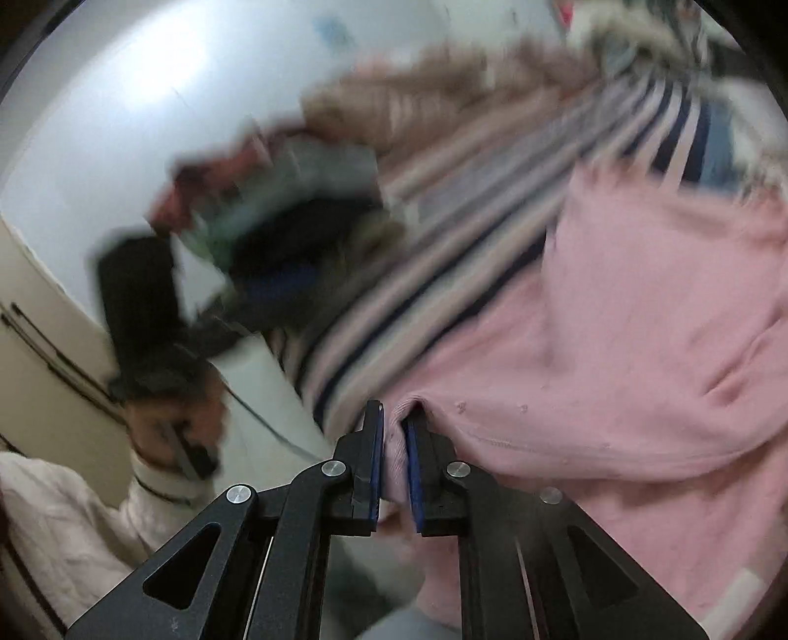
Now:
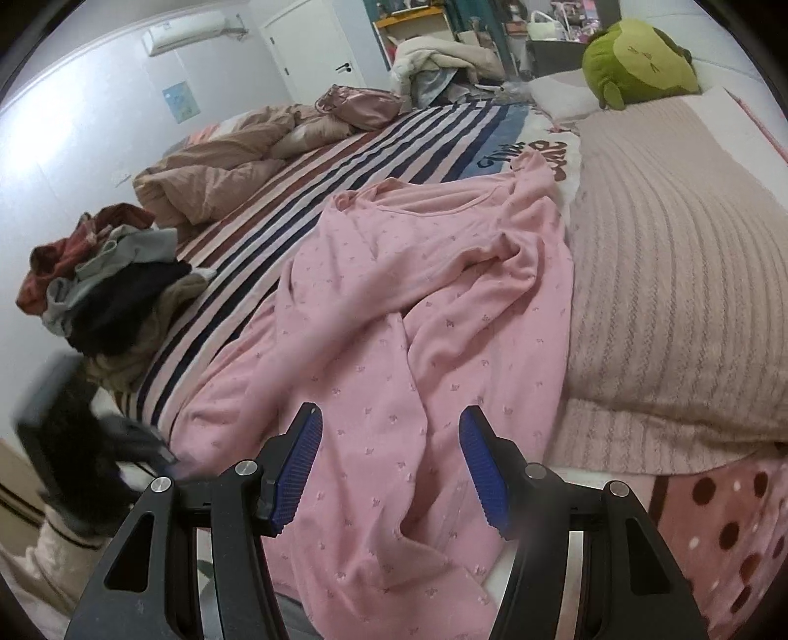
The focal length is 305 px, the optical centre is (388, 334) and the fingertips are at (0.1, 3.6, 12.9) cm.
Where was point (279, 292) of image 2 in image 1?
[542, 270]
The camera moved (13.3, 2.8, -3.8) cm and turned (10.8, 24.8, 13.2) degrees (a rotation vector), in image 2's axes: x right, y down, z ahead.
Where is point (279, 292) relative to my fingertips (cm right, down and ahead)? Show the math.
In image 1: (542, 270)
Lens distortion: too large to triangulate
Depth by eye ≈ 30.3 cm
Right of the camera ≈ -11.5 cm
Down from the camera ≈ -4.4 cm
Offset = (right, down, depth) − fingertips = (-11.5, -4.4, 30.3) − (0.1, 3.6, 12.9) = (-11.6, -8.0, 17.4) cm
Between the fingers? no
